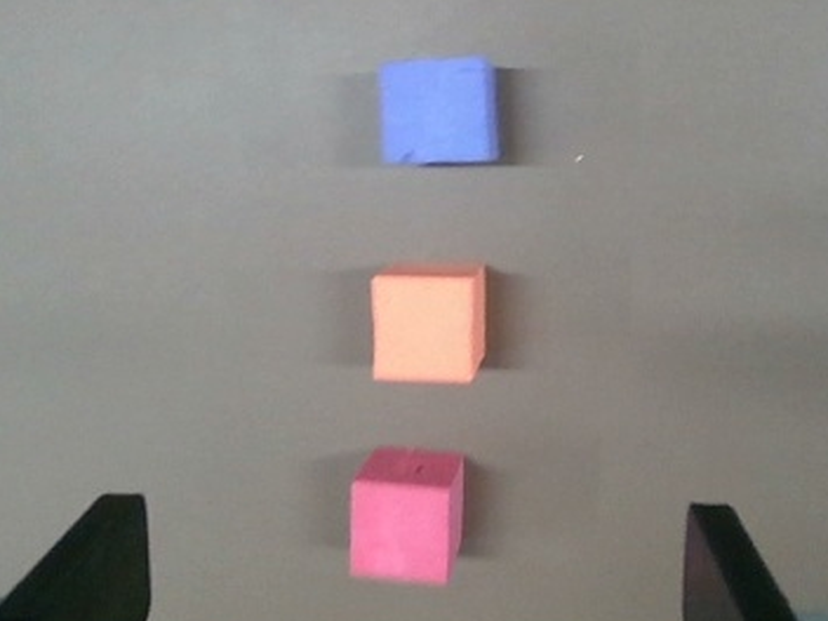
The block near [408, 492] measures 67 mm across.
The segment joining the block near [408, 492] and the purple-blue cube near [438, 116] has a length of 223 mm.
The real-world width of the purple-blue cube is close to 65 mm.
